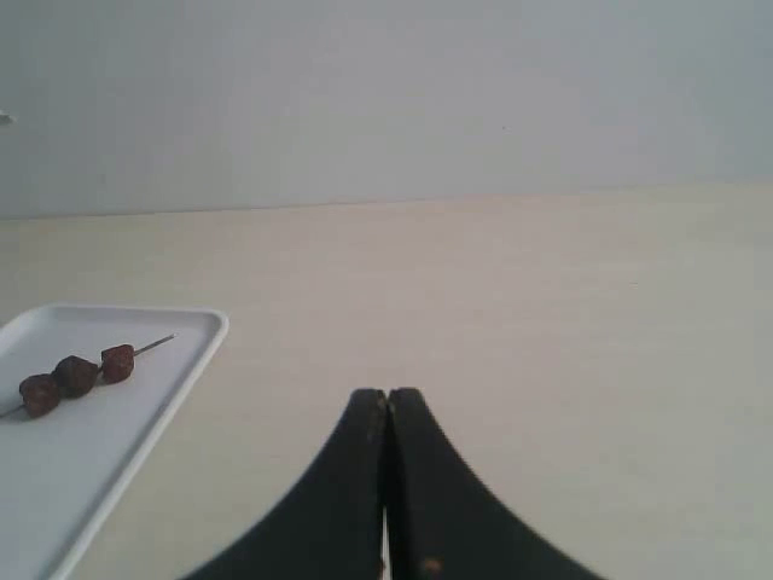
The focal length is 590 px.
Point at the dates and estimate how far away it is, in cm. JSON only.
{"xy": [74, 376], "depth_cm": 40.9}
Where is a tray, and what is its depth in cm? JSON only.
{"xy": [182, 376], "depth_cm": 43.7}
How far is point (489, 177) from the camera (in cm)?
64.3
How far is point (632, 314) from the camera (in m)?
0.455
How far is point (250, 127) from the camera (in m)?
0.637
